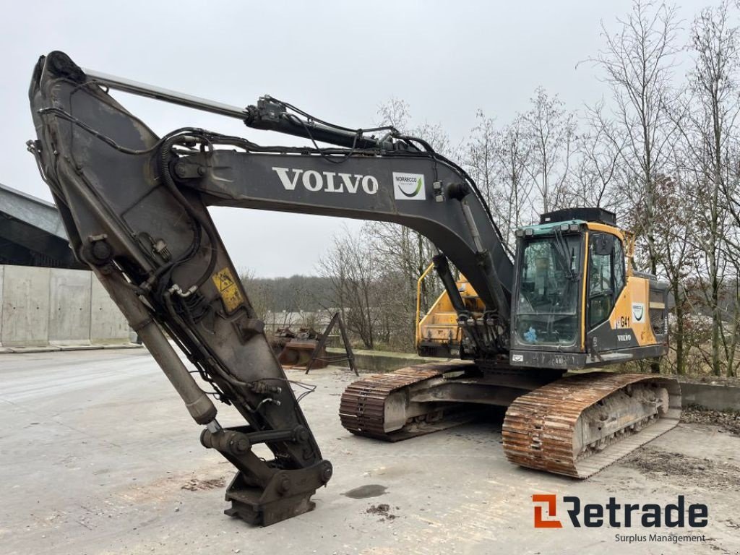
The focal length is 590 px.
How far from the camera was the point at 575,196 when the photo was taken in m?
13.6

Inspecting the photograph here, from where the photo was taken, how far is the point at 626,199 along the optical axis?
1191cm

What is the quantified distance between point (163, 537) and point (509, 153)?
13714 mm

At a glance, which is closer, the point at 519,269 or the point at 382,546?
the point at 382,546

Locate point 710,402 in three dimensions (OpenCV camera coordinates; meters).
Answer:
(5.04, 1.85, 8.80)

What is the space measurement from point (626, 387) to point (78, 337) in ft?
68.0

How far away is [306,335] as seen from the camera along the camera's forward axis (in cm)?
1625

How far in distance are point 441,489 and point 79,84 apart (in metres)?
4.32

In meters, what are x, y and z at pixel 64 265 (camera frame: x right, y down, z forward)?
(-13.36, -0.52, 26.00)

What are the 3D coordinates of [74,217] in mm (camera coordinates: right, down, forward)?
(-1934, -391, 3893)

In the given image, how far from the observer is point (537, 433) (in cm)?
573

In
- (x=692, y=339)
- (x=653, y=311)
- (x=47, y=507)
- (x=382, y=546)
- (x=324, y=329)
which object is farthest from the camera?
(x=324, y=329)

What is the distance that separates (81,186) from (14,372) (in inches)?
500

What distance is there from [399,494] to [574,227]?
11.0 feet

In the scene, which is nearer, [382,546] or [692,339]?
[382,546]

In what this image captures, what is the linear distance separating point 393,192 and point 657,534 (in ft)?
11.4

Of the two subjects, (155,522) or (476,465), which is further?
(476,465)

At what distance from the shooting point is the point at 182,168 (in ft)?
13.8

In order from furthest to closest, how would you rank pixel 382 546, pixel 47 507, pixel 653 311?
1. pixel 653 311
2. pixel 47 507
3. pixel 382 546

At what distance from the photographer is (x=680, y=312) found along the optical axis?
10.8 m

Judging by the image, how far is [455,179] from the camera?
20.5 feet

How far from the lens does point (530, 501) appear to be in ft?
16.4

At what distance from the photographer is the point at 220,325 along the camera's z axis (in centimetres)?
444
